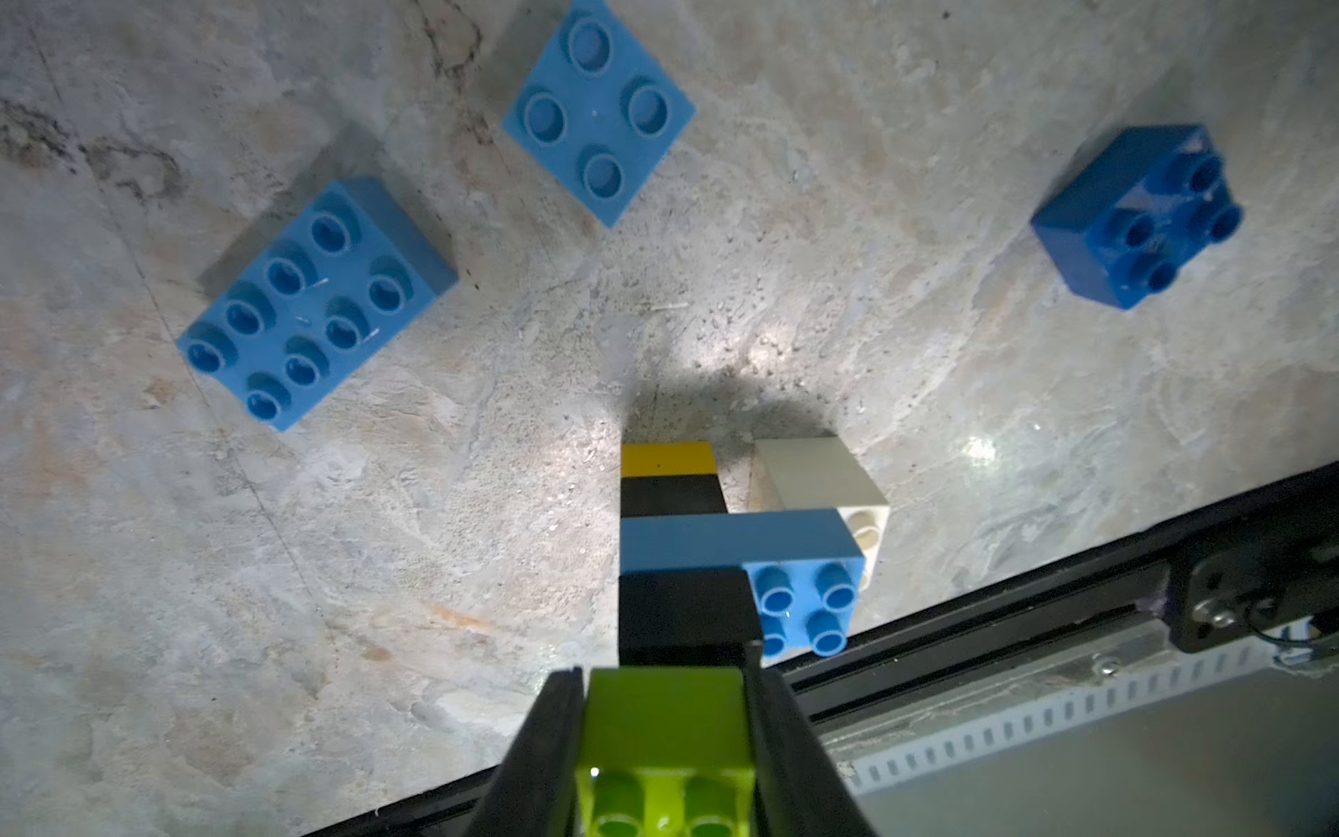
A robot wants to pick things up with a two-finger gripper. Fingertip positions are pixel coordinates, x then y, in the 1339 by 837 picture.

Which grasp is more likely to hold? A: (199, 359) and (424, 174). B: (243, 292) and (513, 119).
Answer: A

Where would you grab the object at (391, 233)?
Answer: [[243, 214], [409, 382]]

